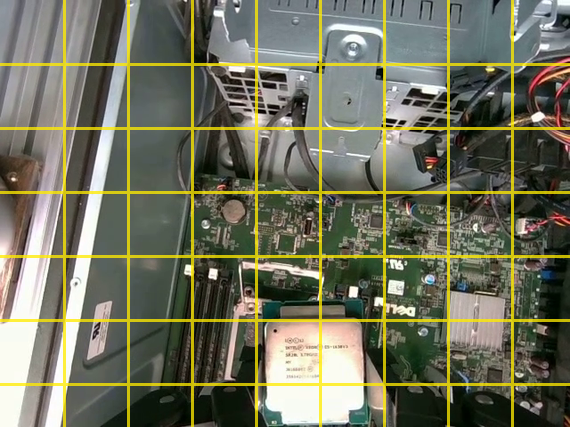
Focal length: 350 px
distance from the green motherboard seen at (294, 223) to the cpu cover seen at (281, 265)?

About 3.9 cm.

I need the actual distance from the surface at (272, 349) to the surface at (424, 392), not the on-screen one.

About 6.2 cm.

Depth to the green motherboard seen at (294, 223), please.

About 30.6 cm.

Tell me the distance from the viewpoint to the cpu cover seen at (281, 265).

About 30.2 cm.

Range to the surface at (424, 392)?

About 11.1 cm.

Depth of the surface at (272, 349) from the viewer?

About 14.8 cm.

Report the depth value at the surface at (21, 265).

About 34.0 cm.

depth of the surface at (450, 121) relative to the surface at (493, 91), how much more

About 5.1 cm.

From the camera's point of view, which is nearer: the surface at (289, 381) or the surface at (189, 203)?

The surface at (289, 381).

